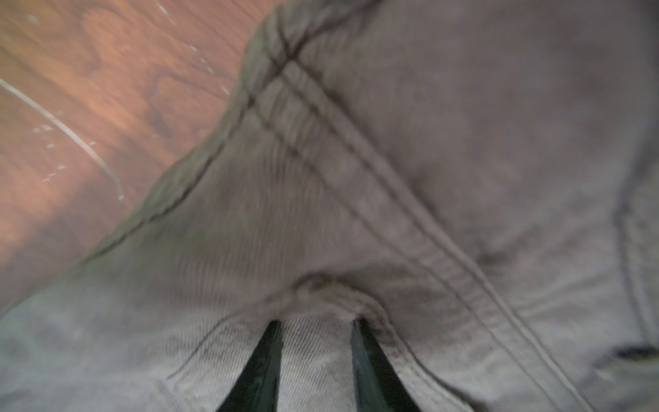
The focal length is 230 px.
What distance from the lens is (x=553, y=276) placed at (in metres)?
0.085

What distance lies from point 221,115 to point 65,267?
123 millimetres

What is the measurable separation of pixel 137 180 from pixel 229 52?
0.224ft

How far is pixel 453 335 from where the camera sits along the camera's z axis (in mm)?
96

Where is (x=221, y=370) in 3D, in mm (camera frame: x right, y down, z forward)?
(-46, 77, 111)

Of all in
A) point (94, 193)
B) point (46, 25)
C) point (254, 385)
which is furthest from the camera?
point (94, 193)

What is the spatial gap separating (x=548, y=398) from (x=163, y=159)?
19.1 centimetres

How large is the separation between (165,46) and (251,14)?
3.5cm

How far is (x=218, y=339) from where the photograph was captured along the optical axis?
107 mm

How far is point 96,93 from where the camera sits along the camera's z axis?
9.5cm

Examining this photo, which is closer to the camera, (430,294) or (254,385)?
(254,385)

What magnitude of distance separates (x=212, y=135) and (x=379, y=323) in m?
0.101

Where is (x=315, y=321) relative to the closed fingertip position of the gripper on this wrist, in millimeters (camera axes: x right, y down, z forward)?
(0, -2, 5)

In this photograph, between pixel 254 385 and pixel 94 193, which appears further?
pixel 94 193

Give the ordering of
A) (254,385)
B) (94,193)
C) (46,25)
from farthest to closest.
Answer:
(94,193)
(46,25)
(254,385)

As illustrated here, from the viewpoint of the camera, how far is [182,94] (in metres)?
0.091

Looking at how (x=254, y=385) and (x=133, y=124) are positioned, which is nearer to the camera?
(x=254, y=385)

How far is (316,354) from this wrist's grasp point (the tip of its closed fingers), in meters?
0.015

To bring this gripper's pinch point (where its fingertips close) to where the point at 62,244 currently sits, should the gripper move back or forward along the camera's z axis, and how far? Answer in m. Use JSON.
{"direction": "forward", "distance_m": 0.026}

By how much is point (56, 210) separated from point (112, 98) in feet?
0.218

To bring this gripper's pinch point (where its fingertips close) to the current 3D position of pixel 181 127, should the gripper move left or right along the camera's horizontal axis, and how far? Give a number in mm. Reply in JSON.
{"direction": "left", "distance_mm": 55}

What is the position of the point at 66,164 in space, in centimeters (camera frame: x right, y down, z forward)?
(-11.6, -1.6, 10.6)

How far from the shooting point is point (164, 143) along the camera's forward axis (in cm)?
9.8

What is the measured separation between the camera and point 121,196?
0.108 meters

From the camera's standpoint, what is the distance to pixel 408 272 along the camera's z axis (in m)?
0.093

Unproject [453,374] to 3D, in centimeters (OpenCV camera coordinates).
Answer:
(6.0, 7.1, 10.1)

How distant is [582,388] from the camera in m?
0.093
